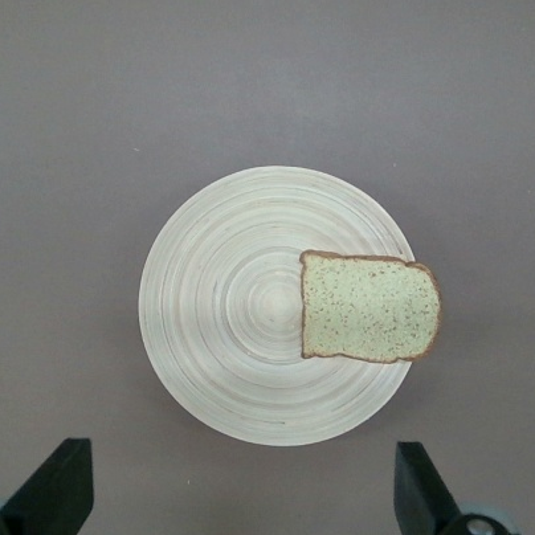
- How wide is the bread seen at (372, 307), so I know how far to open the claw?
- 13.8 cm
- What's the straight distance from the bread seen at (372, 307) over to the plate seen at (219, 290)?
- 16.6 cm
